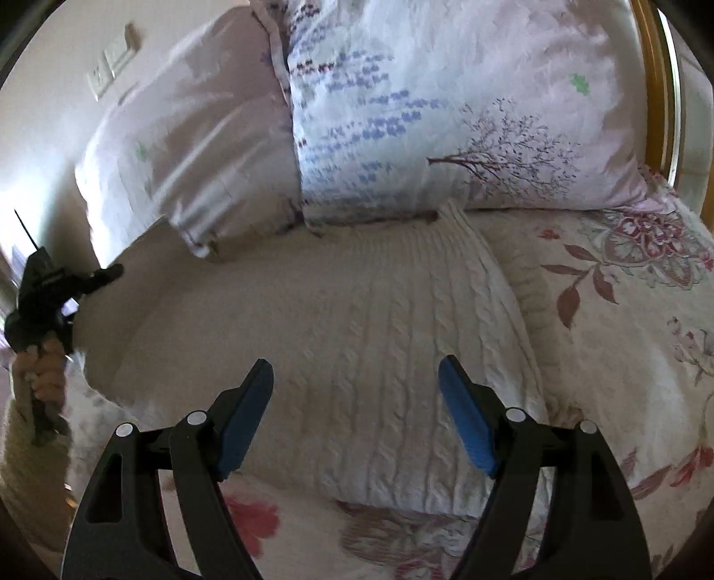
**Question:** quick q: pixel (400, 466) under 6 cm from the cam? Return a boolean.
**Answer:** False

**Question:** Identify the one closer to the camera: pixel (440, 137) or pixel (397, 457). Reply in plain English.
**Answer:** It's pixel (397, 457).

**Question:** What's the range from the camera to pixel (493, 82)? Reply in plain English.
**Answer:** It's roughly 15.9 cm from the lens.

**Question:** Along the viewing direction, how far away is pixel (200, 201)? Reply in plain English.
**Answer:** I'd estimate 29.4 cm.

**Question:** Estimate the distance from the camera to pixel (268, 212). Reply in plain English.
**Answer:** About 31.2 cm.

